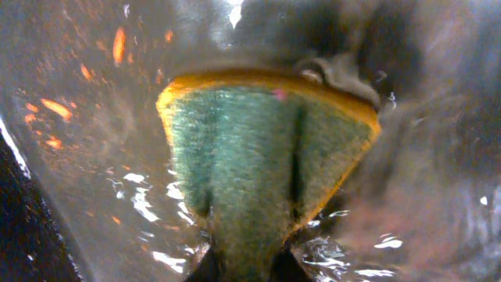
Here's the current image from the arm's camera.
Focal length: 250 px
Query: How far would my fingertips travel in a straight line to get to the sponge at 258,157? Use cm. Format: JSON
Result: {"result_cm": 3.7}
